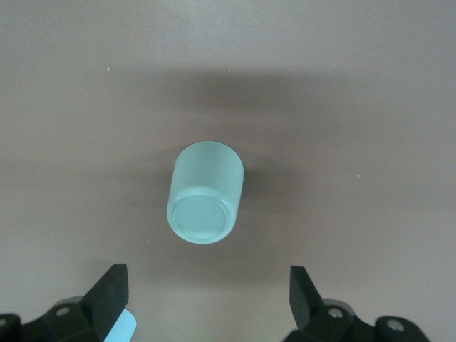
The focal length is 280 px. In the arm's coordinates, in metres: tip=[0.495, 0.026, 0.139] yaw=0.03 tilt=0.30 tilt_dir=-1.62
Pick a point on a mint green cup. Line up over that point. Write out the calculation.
Mint green cup: at (208, 174)
Going straight down, the gripper lands at: (217, 214)
Error right in the image ≈ -0.008 m
Error up in the image ≈ 0.025 m
Image right, in the arm's axes = (cos(yaw), sin(yaw)) = (cos(0.03), sin(0.03)) = (1.000, 0.030)
Image up, in the arm's axes = (-sin(yaw), cos(yaw)) = (-0.030, 1.000)
Move = error right × image right + error up × image up = -0.008 × (1.000, 0.030) + 0.025 × (-0.030, 1.000) = (-0.009, 0.025) m
Goal = tip + move = (0.495, 0.026) + (-0.009, 0.025) = (0.486, 0.051) m
Length of the move = √((-0.009)² + 0.025²) = 0.027 m
Lined up to begin with (within 0.02 m)? 0.027 ≥ 0.02, so no
